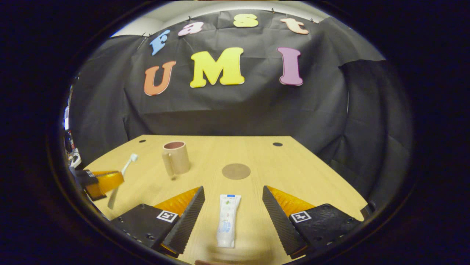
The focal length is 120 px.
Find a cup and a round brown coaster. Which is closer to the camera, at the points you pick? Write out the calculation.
Cup: at (175, 157), depth ~ 31.1 cm
Round brown coaster: at (236, 171), depth ~ 35.8 cm
Depths: 31.1 < 35.8
Closer: cup
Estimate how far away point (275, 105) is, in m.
0.658
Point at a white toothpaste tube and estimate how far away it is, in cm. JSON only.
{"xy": [227, 219], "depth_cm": 16.9}
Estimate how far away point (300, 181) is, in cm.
28.6
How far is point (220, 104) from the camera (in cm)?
68.2
